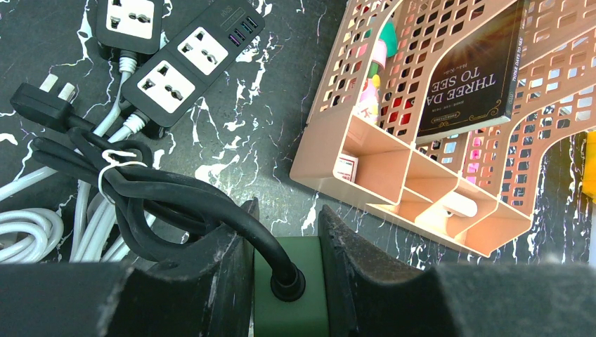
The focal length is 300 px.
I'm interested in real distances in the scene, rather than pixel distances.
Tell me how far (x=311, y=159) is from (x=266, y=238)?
0.695ft

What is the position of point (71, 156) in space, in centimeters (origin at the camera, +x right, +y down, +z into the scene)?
(-15.2, -1.0, 20.6)

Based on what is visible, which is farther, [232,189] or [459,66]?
[459,66]

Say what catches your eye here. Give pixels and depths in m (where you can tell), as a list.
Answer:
- black plug (39, 102): 0.223 m
- black cord (211, 203)

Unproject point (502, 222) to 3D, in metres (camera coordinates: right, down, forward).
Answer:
(0.303, 0.074, 0.434)

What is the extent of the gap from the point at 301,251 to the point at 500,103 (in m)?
0.281

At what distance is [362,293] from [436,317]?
0.082 ft

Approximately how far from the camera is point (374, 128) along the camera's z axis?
0.967 feet

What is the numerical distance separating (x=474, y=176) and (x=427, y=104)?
0.413 feet

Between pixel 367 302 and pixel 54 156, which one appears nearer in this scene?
pixel 367 302

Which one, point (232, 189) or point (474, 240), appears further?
point (474, 240)

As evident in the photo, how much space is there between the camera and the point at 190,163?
0.298 meters

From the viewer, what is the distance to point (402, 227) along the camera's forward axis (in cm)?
41.4

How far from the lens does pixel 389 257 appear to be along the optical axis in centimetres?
8.1

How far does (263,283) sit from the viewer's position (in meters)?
0.113

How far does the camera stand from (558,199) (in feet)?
2.021

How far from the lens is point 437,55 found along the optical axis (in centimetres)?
33.0

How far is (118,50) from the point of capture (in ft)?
0.834
